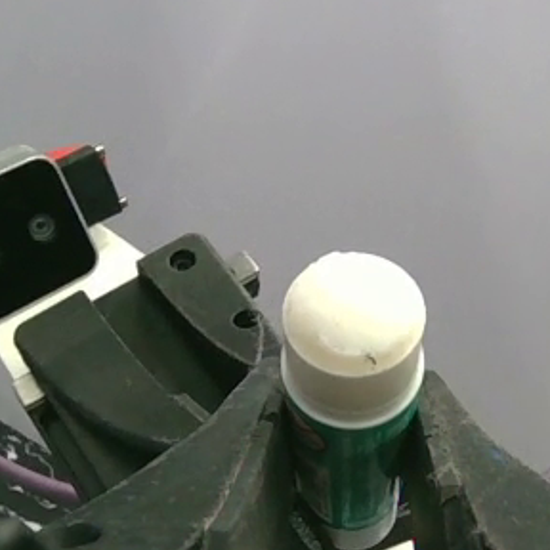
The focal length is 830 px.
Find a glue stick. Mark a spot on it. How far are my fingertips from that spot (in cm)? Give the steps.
Where the fingertips would meet: at (349, 379), depth ~ 14.9 cm
Glue stick: at (352, 306), depth ~ 10.6 cm
Forward = object depth - fingertip depth = 10.6 - 14.9 = -4.3 cm
Right of the fingertips ~ 0.1 cm
Down from the fingertips ~ -1.4 cm
Distance = sqrt(forward**2 + right**2 + down**2) = sqrt((-4.3)**2 + 0.1**2 + (-1.4)**2) = 4.5 cm
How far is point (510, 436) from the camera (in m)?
0.86
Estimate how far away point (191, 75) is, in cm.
78.2
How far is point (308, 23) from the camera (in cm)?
74.7
